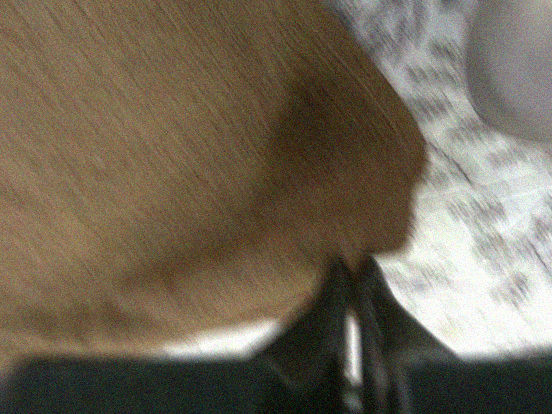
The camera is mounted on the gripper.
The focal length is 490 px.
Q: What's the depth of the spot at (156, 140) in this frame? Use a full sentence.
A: The spot at (156, 140) appears at a camera distance of 20.7 centimetres.
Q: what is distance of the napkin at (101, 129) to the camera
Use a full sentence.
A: Along the camera's viewing axis, the napkin at (101, 129) is 21.6 centimetres out.
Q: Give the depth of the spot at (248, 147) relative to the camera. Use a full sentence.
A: The spot at (248, 147) has a depth from the camera of 18.8 centimetres.
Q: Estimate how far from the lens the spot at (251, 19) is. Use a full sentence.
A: The camera depth at the spot at (251, 19) is 15.7 centimetres.
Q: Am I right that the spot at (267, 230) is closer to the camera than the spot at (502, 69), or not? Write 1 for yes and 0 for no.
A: 0
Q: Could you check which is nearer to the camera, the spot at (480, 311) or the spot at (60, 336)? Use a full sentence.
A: Between the spot at (480, 311) and the spot at (60, 336), the lens is nearest to the spot at (480, 311).
